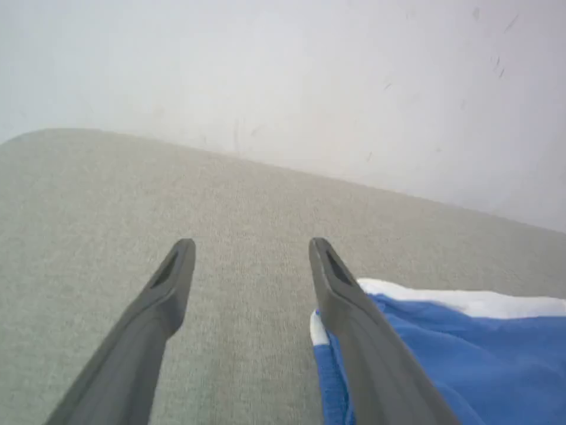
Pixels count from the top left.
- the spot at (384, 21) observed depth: 438mm
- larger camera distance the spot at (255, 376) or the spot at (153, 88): the spot at (153, 88)
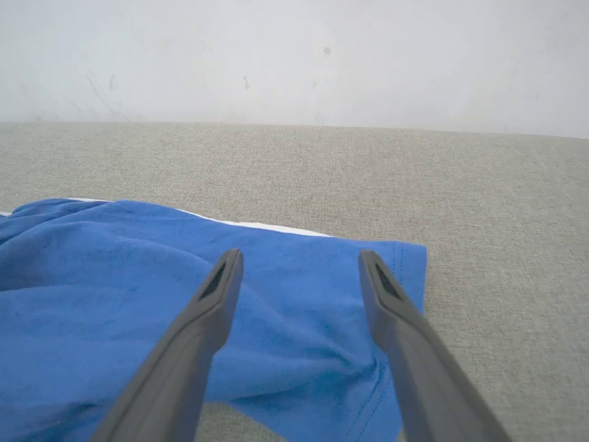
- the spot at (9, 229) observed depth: 188mm
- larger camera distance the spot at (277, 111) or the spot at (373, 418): the spot at (277, 111)
